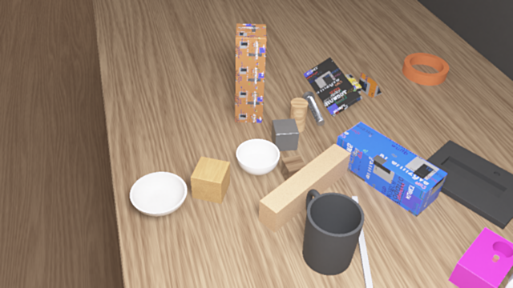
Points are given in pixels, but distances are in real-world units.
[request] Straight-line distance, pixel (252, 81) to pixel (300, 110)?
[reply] 107 mm
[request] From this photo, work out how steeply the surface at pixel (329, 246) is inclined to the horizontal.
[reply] 89°
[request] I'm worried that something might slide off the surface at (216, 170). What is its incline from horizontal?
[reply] 0°
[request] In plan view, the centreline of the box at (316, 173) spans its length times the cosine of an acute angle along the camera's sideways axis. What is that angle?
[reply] 46°
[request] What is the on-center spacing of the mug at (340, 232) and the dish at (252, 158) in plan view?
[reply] 217 mm
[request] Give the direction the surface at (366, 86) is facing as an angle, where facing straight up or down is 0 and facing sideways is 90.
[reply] 90°
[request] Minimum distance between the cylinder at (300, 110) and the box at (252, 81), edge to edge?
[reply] 53 mm
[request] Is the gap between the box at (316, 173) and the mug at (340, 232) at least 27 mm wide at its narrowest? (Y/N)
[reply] N
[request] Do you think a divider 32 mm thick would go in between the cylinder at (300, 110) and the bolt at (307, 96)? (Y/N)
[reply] N
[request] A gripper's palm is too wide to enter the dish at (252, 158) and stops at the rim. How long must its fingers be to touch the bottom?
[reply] 25 mm
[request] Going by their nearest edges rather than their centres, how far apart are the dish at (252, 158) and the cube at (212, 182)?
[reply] 26 mm
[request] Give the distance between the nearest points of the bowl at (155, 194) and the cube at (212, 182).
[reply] 8 mm
